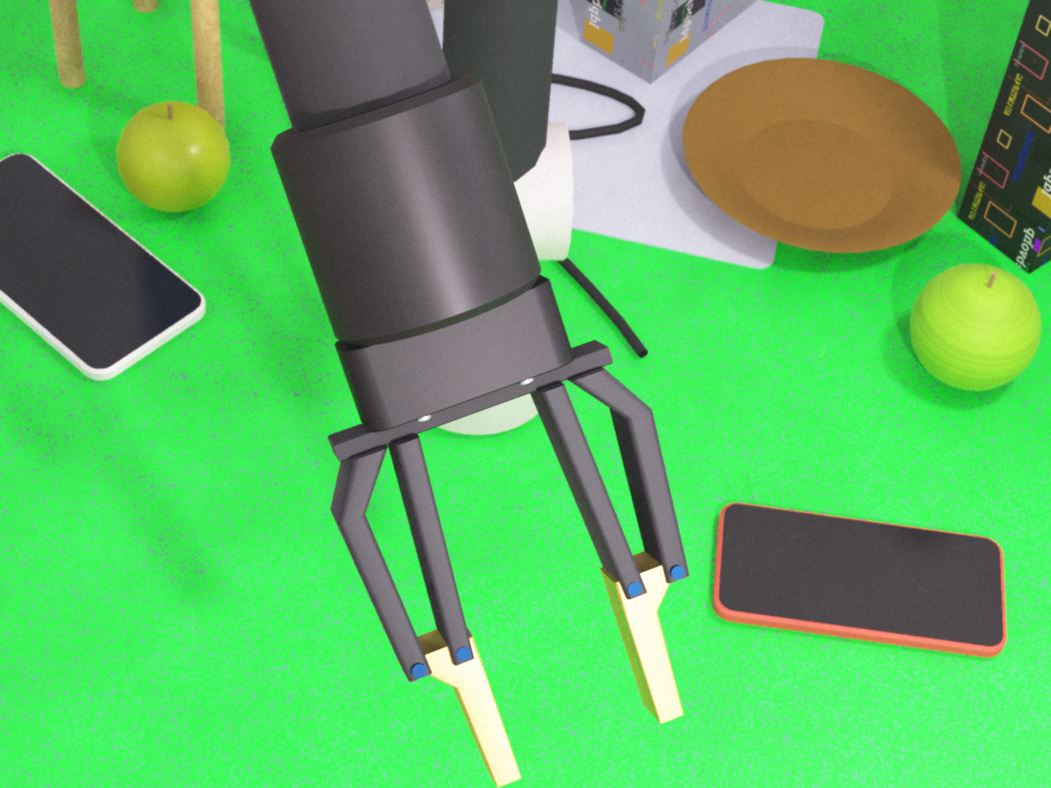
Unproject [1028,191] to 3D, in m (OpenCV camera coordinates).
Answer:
(0.275, -0.111, 1.114)

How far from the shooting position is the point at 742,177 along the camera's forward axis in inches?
46.10

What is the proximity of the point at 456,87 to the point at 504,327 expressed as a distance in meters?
0.075

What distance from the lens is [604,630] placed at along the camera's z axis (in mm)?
972

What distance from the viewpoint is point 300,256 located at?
111.3 centimetres

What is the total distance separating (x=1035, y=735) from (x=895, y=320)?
260mm

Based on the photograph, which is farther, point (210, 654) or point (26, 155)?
point (26, 155)

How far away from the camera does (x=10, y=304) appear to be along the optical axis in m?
1.066

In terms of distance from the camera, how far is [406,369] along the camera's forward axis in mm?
621

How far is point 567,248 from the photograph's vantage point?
953 millimetres

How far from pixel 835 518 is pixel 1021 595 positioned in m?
0.098

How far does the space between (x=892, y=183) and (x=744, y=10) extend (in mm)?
169

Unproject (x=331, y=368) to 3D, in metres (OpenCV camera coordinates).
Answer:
(-0.101, -0.014, 1.064)

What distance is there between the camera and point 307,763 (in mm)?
915

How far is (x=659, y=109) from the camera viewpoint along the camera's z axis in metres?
1.209

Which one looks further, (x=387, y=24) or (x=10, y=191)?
(x=10, y=191)

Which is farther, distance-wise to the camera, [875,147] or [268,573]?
[875,147]
